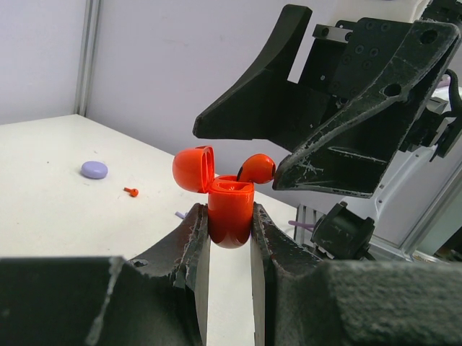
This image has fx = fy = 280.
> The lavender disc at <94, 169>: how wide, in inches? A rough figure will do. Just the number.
2
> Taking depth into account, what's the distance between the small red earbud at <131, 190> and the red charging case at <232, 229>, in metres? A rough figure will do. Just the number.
0.48
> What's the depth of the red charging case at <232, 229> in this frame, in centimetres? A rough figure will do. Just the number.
12
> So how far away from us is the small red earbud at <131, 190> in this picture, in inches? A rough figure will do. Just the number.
22
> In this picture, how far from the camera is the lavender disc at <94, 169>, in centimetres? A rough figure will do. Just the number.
57
